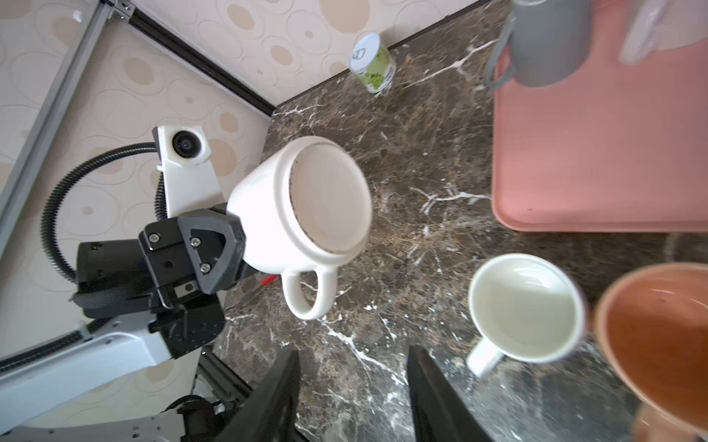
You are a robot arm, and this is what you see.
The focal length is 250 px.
Comparing the handle at [301, 309] and the pink tray at [601, 140], the object at the greater distance from the gripper's fingertips is the pink tray.
the on-screen vertical direction for getting the white mug at [301, 203] to the handle at [301, 309] is down
Side of the white mug at [301, 203] the gripper is on (as seen in the image): right
the pink tray at [601, 140] is the destination; in depth from the camera, the white mug at [301, 203] goes farther
